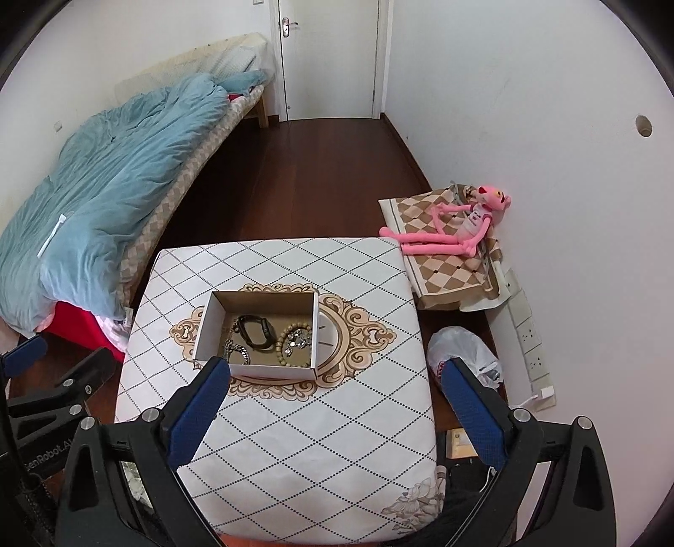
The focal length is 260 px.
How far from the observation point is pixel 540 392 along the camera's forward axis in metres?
0.464

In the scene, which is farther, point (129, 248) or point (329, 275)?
point (129, 248)

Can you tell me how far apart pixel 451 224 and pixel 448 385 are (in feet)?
3.051

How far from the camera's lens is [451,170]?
3.347 feet

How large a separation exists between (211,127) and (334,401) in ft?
3.970

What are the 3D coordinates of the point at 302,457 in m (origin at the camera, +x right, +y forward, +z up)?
(-0.048, 0.319, -0.251)

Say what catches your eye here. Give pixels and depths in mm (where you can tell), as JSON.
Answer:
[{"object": "plastic bag", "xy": [464, 351]}, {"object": "pink plush toy", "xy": [457, 229]}, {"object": "checked cushion", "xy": [447, 269], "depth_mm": 792}]

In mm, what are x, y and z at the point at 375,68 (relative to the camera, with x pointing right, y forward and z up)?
(349, 1640, 1881)

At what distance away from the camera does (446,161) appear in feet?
3.470

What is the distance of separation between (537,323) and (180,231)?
5.294 ft

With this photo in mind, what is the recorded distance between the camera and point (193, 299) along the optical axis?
1.539 feet

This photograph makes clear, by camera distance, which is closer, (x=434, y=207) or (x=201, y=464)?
(x=201, y=464)

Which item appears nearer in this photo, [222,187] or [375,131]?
[222,187]

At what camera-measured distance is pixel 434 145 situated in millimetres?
1161

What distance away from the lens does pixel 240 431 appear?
13.26 inches

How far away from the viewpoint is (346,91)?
1.841 metres

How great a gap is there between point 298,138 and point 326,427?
6.689ft

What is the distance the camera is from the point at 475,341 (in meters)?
0.734
